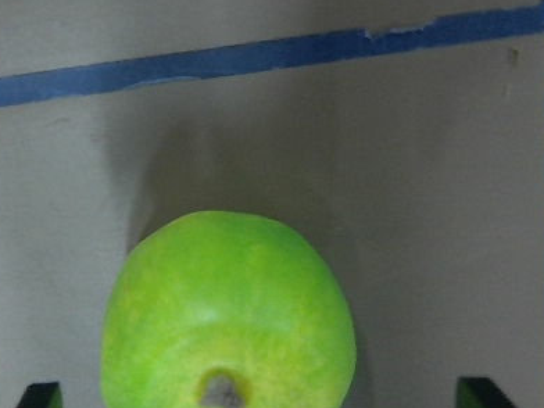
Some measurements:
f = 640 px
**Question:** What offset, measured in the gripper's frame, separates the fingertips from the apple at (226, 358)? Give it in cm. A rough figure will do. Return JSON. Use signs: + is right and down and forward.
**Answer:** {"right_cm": -1, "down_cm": 0, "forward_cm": 1}

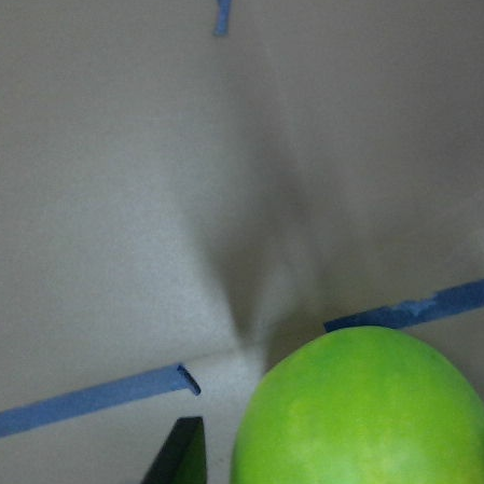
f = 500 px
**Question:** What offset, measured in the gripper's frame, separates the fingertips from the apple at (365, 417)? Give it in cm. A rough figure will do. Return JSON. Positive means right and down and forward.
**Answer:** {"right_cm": 0, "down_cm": -2, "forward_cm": -3}

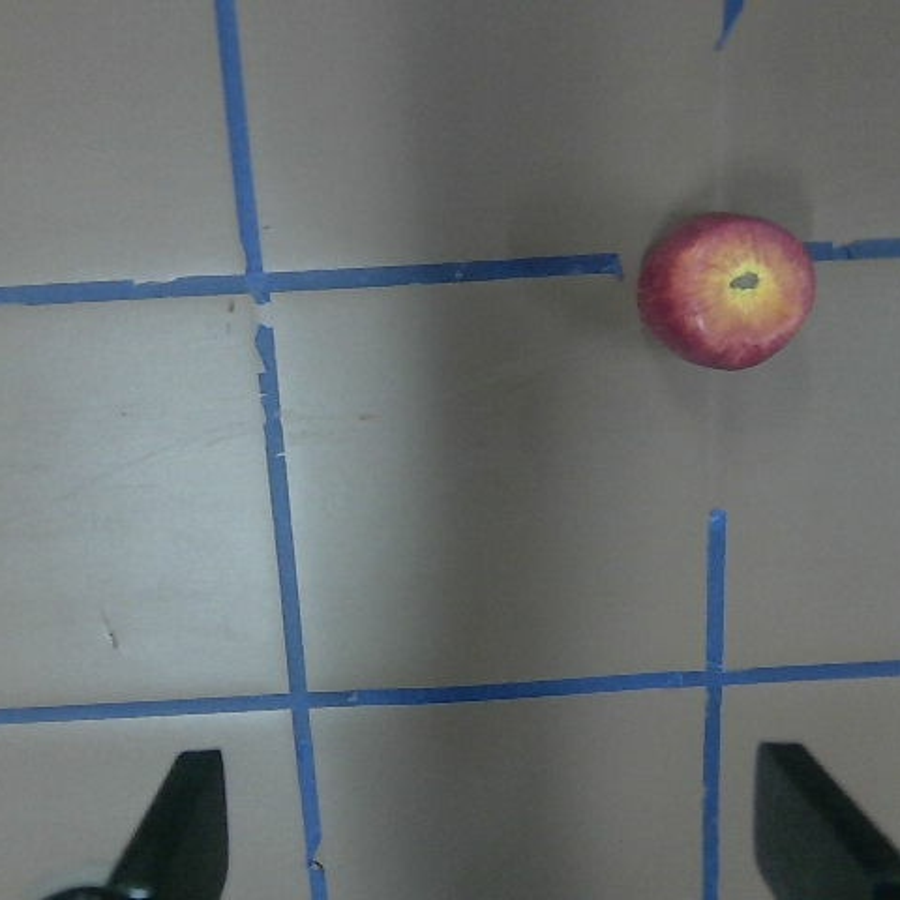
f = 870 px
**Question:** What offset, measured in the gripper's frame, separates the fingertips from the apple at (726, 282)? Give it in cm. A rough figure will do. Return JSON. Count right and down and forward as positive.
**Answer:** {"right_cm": 12, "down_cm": -11, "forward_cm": 24}

